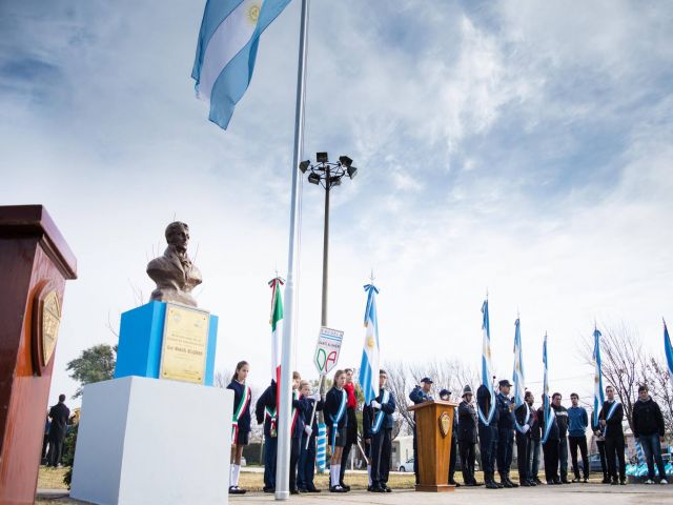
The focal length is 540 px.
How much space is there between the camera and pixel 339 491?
9164 millimetres

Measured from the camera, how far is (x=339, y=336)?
11.4 m

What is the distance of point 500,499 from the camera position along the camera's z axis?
704 centimetres

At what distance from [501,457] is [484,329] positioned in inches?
120

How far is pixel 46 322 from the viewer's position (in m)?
1.60

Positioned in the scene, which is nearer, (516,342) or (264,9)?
(264,9)

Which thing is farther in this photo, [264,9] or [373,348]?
[373,348]

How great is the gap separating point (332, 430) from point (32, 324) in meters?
9.44

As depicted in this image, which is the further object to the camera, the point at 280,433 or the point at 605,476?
the point at 605,476

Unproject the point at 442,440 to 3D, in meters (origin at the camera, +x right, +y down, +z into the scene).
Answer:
(1.83, 3.25, 9.38)

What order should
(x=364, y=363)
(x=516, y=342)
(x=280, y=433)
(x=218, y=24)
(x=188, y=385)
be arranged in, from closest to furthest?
(x=188, y=385) → (x=280, y=433) → (x=218, y=24) → (x=364, y=363) → (x=516, y=342)

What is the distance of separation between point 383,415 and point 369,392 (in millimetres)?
635

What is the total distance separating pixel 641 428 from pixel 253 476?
11.3 metres

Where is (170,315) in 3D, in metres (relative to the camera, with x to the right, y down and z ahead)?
(-1.50, 0.57, 4.91)

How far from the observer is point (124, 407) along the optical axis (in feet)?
14.2

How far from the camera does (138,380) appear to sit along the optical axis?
4.38 m

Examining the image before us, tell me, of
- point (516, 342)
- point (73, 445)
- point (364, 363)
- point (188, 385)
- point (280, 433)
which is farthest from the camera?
point (516, 342)

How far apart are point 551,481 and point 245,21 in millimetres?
12592

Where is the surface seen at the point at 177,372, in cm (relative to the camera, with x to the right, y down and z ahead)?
(-143, 108, 485)

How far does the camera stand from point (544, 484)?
12930 mm

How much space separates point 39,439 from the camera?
5.76 ft

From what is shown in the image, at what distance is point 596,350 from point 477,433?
5.72 meters

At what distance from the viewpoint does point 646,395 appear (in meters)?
12.5
